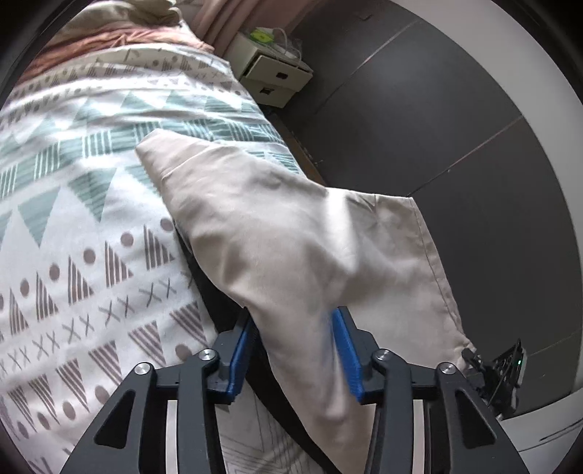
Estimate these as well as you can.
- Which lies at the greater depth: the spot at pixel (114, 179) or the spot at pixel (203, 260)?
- The spot at pixel (114, 179)
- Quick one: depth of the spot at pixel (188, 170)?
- 118 mm
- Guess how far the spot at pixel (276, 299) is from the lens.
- 106 mm
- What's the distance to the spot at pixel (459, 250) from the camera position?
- 858 mm
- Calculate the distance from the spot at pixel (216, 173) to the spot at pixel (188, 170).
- 18 mm
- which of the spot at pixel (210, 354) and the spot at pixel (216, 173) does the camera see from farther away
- The spot at pixel (216, 173)
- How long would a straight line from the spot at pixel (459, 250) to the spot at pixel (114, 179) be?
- 1203 mm
